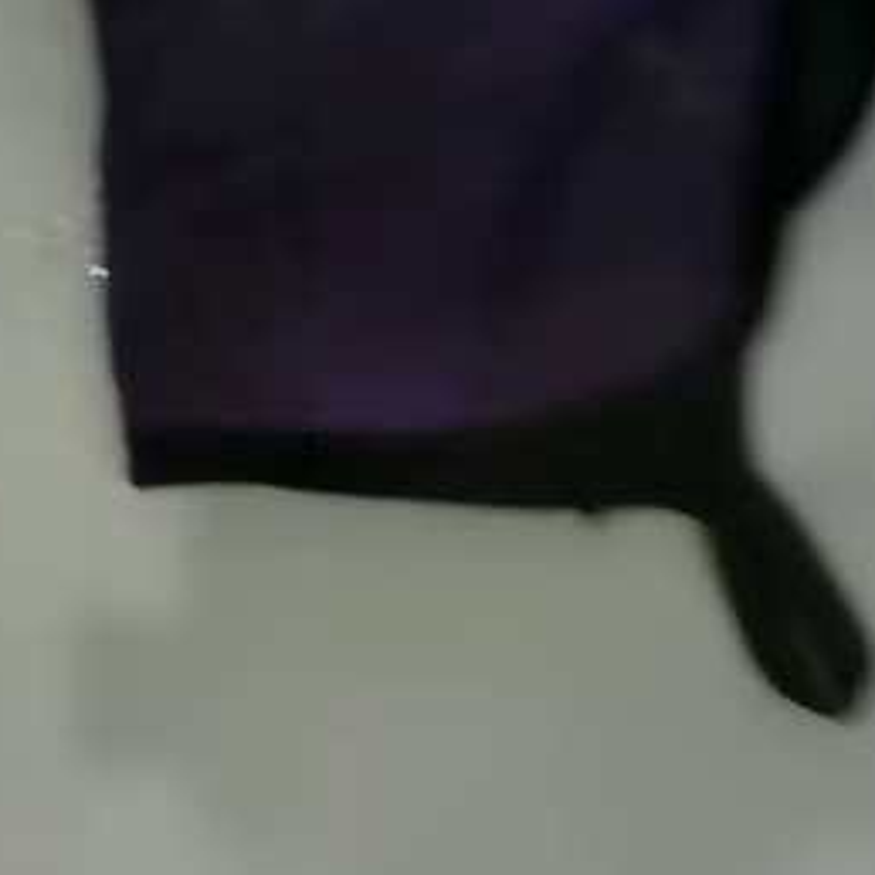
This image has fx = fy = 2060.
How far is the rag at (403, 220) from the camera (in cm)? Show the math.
True size ≈ 11.1 cm
Endpoints: (106, 220), (791, 220)
Size in pixels = 791 − 106 = 685 px
Distance from the camera = focal length × true size / size in pixels = 2060 × 11.1 / 685 = 33.4 cm
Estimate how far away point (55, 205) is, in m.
0.33
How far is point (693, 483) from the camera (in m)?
0.34
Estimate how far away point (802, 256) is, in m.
0.34
